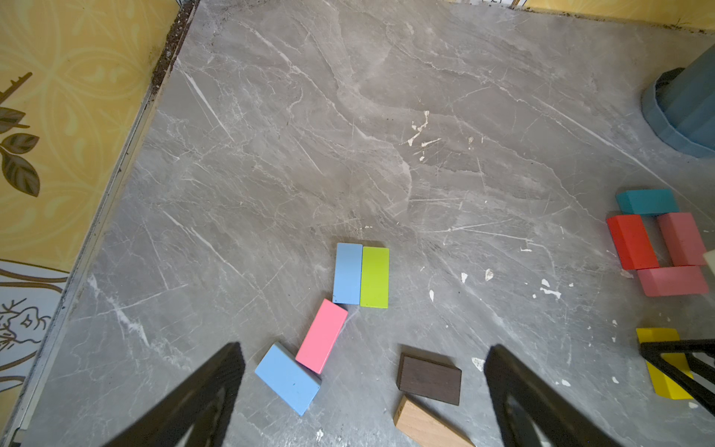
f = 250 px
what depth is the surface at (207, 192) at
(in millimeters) approx. 307 mm
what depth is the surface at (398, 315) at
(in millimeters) approx. 275 mm
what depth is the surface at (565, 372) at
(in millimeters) approx. 264 mm
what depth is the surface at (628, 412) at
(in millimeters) approx. 256 mm
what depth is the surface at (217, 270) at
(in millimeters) approx. 281 mm
